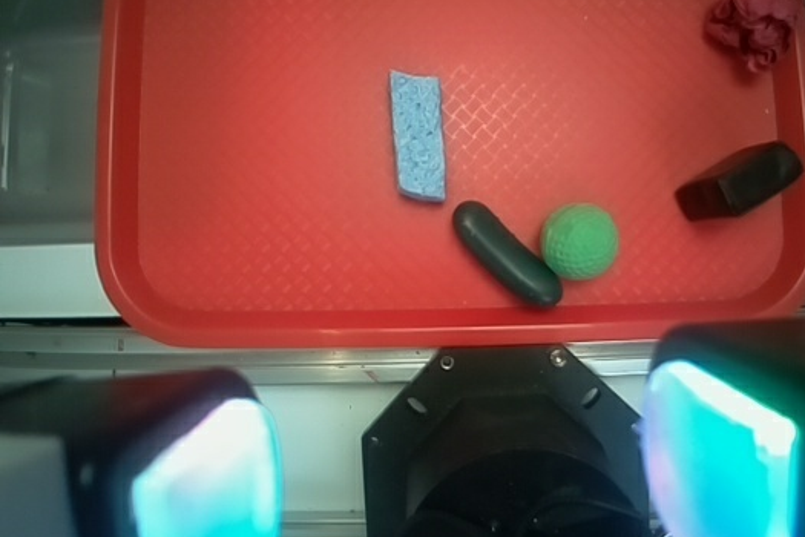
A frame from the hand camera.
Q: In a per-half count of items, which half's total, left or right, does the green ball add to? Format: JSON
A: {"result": "right"}
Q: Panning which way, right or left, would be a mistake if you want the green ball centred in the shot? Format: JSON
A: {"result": "left"}
